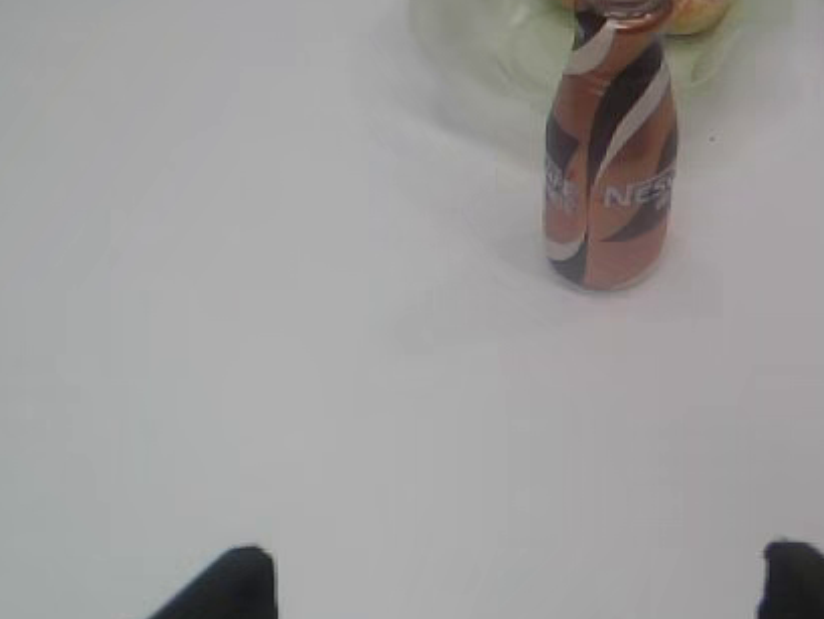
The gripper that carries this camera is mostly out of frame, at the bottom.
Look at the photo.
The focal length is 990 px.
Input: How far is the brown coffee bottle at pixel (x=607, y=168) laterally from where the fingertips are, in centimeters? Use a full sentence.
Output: Taken left-right from the claw, the brown coffee bottle at pixel (x=607, y=168) is located 4.0 centimeters right.
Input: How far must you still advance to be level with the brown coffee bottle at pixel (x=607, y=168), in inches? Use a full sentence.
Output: Looking down the gripper's axis, the fingertips are behind the brown coffee bottle at pixel (x=607, y=168) by 12.0 inches.
